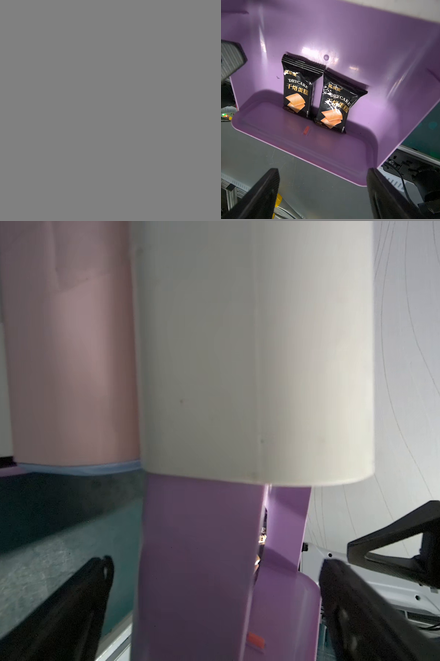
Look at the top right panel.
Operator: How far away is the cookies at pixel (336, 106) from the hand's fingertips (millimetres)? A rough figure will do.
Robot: 116
